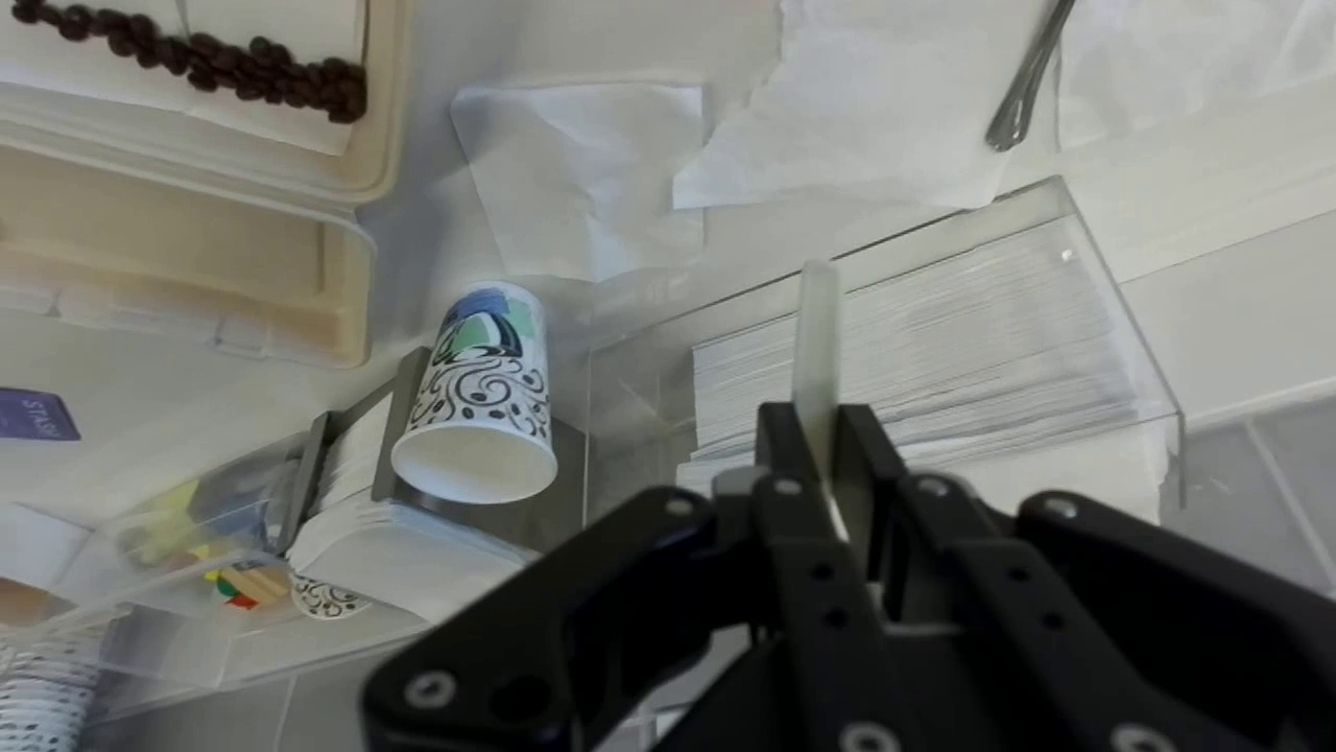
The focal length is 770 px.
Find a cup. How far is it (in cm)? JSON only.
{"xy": [471, 455], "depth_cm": 42.2}
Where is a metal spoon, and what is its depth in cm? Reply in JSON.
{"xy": [1008, 128], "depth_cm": 38.9}
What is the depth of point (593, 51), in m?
0.35
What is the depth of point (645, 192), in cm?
41.3
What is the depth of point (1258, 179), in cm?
42.4
